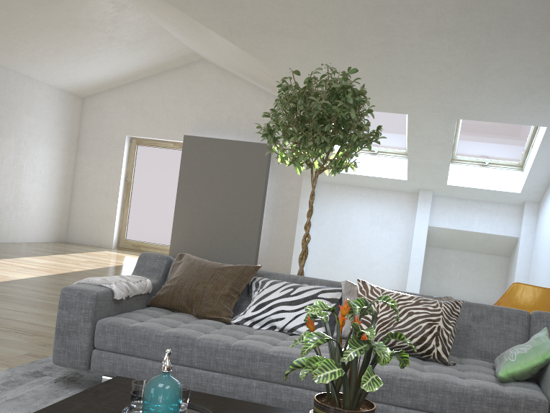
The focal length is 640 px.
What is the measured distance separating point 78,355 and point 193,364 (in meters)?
0.59

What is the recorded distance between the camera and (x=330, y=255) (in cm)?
1028

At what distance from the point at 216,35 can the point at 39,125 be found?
5043 mm

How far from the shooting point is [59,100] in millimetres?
11709

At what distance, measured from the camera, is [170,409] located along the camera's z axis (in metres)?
1.91

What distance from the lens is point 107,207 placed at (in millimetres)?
12221

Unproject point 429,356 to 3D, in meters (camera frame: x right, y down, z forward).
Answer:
(0.75, 0.73, 3.06)

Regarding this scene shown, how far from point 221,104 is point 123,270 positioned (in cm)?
415

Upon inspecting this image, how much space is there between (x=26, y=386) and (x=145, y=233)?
911 centimetres

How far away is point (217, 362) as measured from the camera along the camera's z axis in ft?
9.65

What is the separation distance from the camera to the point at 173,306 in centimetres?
357

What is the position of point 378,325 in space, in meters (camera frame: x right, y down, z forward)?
(0.51, 0.59, 3.14)

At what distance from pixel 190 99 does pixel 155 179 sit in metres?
1.65

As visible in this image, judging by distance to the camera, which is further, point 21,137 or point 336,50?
point 21,137

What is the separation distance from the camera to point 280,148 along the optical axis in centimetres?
403

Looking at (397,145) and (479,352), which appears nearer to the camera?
(479,352)

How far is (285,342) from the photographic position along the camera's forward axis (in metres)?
3.09

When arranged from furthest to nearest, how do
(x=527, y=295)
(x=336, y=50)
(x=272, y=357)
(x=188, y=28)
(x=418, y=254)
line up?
(x=418, y=254) → (x=188, y=28) → (x=336, y=50) → (x=527, y=295) → (x=272, y=357)

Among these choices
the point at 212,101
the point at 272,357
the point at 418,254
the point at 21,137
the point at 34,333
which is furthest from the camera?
the point at 212,101

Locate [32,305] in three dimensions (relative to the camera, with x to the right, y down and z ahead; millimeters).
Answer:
(-2054, 837, 5440)

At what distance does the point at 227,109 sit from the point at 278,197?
188 centimetres

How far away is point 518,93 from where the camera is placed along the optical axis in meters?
7.11
